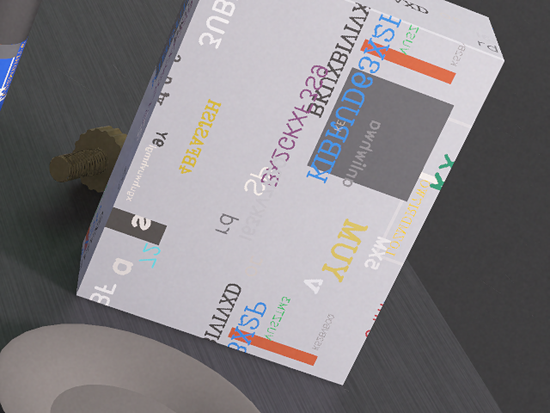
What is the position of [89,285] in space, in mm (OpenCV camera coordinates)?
(-99, 42, 1019)

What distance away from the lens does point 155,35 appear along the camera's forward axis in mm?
1397

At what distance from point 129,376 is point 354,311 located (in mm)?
140

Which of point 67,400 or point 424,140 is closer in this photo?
point 67,400

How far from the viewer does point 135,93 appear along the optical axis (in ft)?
4.231

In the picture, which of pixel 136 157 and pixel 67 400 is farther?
pixel 136 157

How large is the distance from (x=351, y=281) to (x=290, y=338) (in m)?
0.047

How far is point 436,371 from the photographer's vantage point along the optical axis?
3.650 ft

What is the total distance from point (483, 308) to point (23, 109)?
7.519 feet

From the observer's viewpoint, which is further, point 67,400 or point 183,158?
point 183,158

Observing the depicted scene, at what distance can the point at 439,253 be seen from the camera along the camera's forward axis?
3.546 m

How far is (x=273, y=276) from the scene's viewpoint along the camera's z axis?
1.020m

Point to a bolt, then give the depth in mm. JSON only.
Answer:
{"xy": [90, 158], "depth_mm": 1114}

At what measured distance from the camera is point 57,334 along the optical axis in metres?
0.948

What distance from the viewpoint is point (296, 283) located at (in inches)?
40.24

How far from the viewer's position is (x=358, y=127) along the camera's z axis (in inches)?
38.67

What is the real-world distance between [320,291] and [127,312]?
0.343 ft

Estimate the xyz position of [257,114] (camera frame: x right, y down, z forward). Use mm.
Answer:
(-9, -47, 977)
